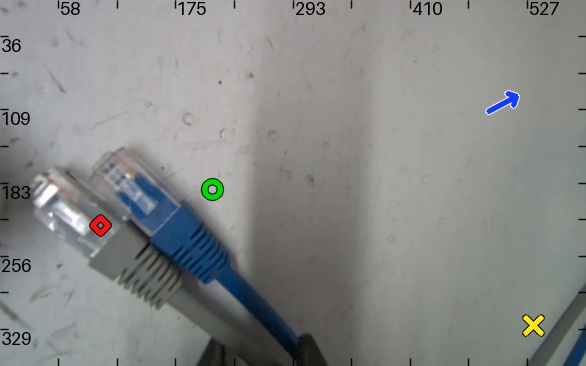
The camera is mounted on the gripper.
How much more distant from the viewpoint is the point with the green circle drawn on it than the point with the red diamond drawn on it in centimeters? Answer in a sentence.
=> That's about 2.0cm.
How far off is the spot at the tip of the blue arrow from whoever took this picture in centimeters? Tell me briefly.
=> Looks like 17.3cm.
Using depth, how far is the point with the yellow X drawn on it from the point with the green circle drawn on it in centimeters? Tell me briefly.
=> Close to 23.4cm.
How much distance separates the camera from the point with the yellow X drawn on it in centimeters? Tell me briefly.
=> Roughly 20.5cm.
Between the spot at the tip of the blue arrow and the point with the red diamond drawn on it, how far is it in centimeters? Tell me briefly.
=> ~20.9cm
